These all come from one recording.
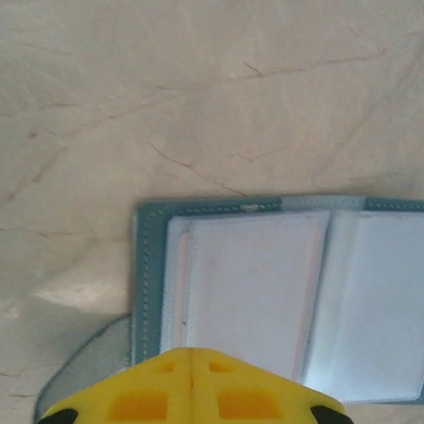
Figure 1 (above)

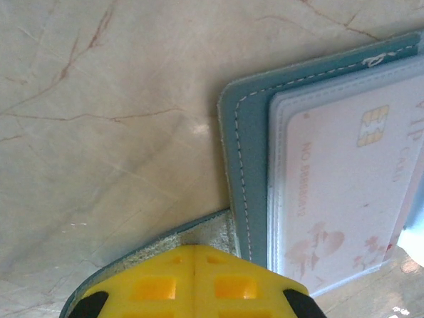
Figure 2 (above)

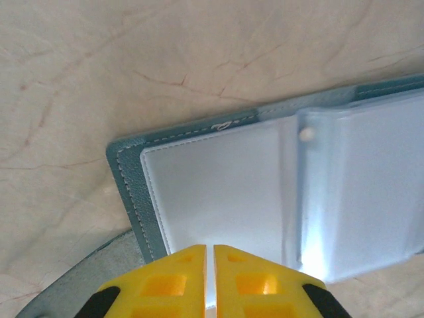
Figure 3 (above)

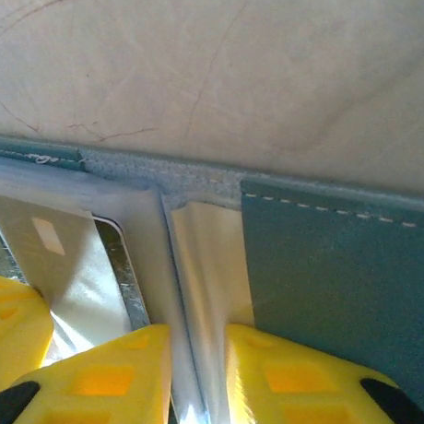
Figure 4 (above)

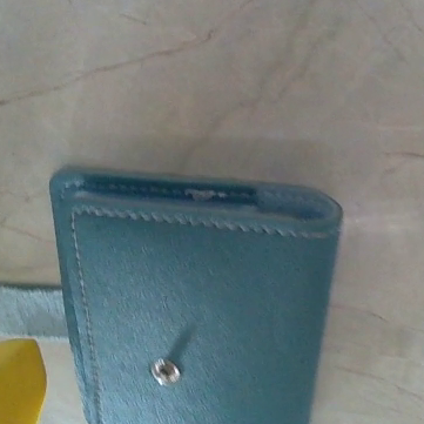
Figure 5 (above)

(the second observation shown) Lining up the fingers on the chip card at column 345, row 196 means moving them 4.8 cm to the right and 2.1 cm up.
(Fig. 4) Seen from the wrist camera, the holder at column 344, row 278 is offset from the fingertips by 2.5 cm to the right.
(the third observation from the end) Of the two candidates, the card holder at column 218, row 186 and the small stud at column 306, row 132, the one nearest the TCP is the card holder.
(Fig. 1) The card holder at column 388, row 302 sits 11.2 cm from the gripper's fingertips.
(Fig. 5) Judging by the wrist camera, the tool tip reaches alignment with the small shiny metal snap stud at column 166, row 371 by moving down.
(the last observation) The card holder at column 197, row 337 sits 3.3 cm from the gripper's fingertips.
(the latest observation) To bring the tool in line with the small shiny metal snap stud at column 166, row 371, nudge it left.
